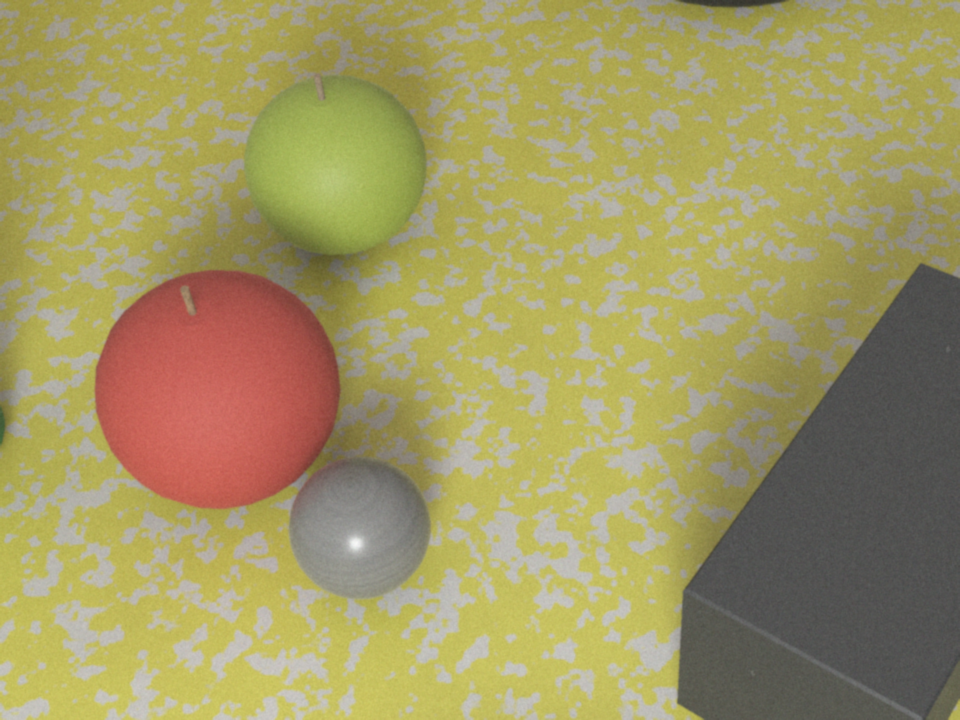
depth of the point at [470, 127] (cm): 57.1
depth of the ball @ [359, 527] (cm): 39.5
depth of the point at [926, 380] (cm): 38.4
